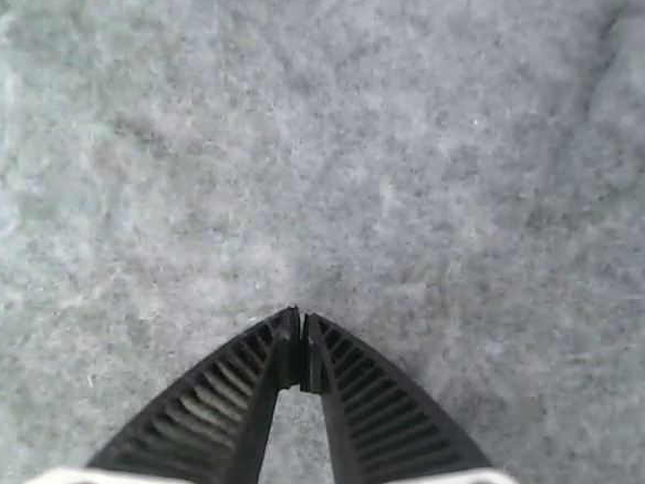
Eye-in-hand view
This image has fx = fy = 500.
Comparing the spot at pixel [540, 91] with the spot at pixel [472, 465], the nearer to the camera is the spot at pixel [472, 465].
Comparing the spot at pixel [194, 394] with the spot at pixel [485, 185], the nearer to the camera is the spot at pixel [194, 394].
Comparing the spot at pixel [436, 275] with the spot at pixel [374, 465], the nearer to the camera is the spot at pixel [374, 465].
Judging by eye, the spot at pixel [640, 196] is 124 millimeters from the camera.
Between the spot at pixel [485, 185] and the spot at pixel [194, 394], the distance is 86 millimeters.
